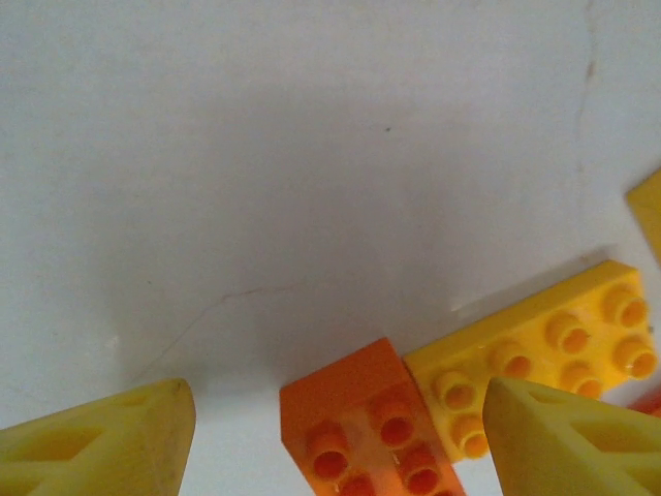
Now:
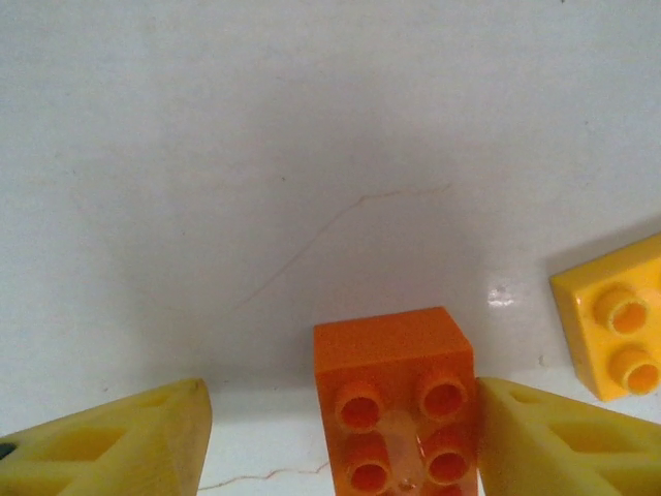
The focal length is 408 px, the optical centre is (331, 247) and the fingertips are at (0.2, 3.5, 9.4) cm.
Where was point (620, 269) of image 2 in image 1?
[446, 354]
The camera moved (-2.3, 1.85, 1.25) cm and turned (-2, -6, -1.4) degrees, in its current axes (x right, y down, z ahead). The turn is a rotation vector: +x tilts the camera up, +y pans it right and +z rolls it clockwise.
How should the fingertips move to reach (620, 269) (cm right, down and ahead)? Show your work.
In image 1: (446, 354)
Lens distortion: small
Corrected for the turn = (446, 354) rotated by (2, 6, 1.4) degrees = (490, 346)
Disparity in x = 490 - 620 = -130 px
Pixels from centre = 490 - 331 = 159 px
Depth = (focal length × move right - pixels from centre × move ahead) / disparity = (408 × (-2.3) - 159 × 1.25) / (-130) = (-938.4 - 198.75) / (-130) = -1137.15 / (-130) = 8.7 cm
Right of the camera = (x - centre x) × depth / focal length = (620 - 331) × 8.7 / 408 = 6.2 cm
Down from the camera = (y - centre y) × depth / focal length = (269 - 247) × 8.7 / 408 = 0.5 cm
Offset = (right, down, depth) - fingertips = (6.2, 0.5, 8.7) - (0.2, 3.5, 9.4) = (6.0, -3.0, -0.7) cm
If I closed now, would that point be between the fingertips? no
